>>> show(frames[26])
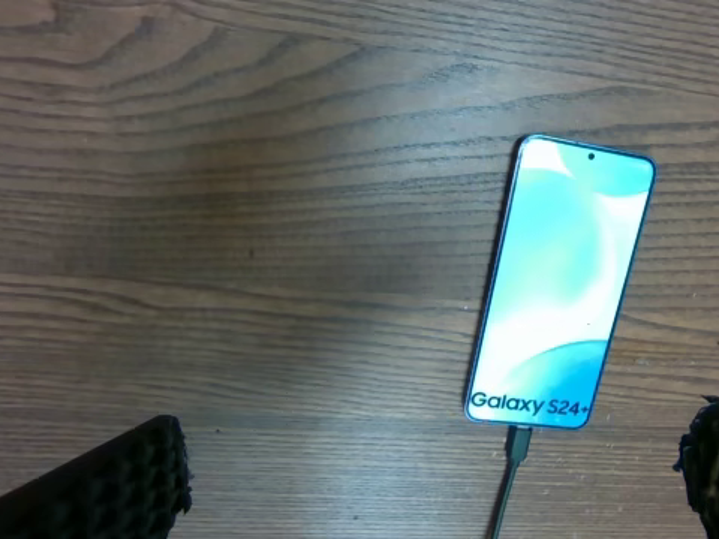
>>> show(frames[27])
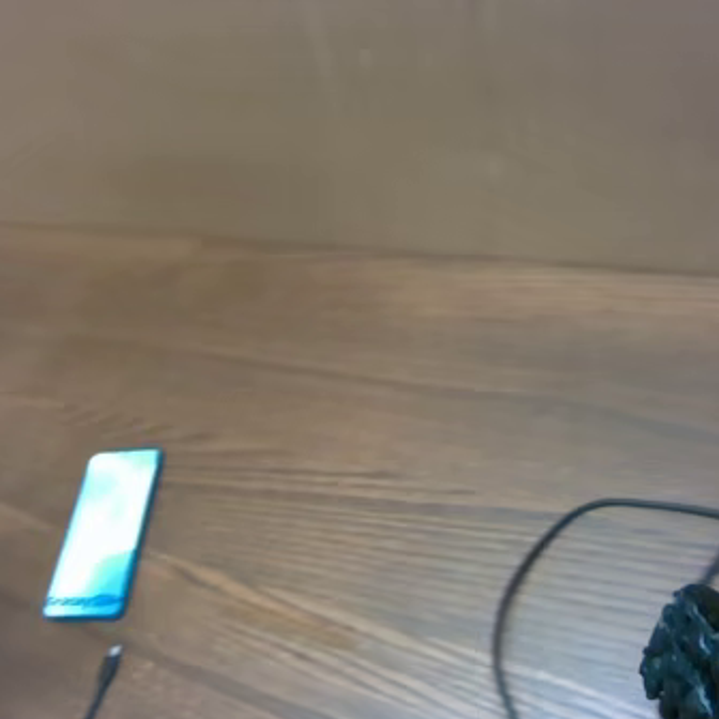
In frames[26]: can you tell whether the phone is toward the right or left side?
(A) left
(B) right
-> (B) right
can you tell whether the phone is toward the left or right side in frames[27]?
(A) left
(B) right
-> (A) left
